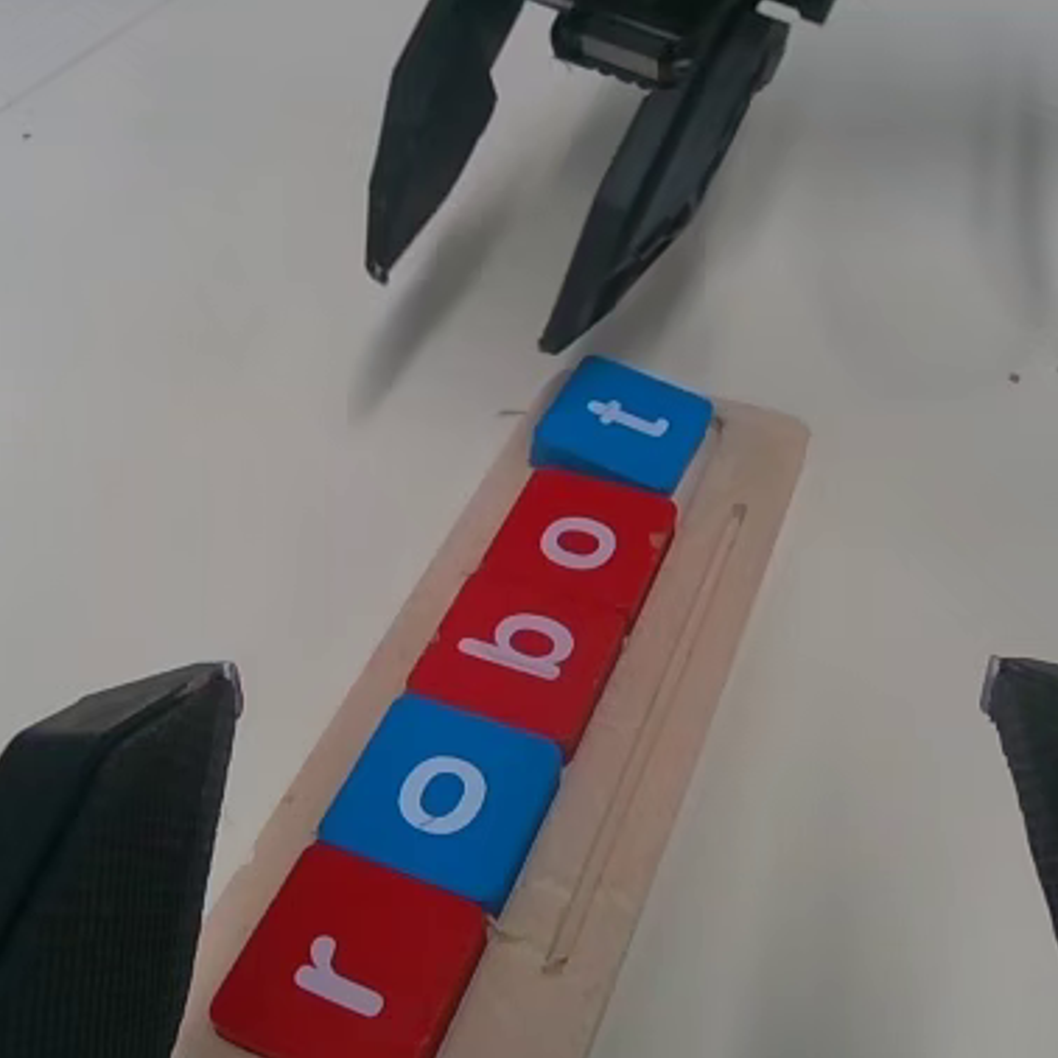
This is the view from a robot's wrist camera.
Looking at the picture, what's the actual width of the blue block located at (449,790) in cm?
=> 3.1 centimeters.
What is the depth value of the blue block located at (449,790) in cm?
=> 17.5 centimeters.
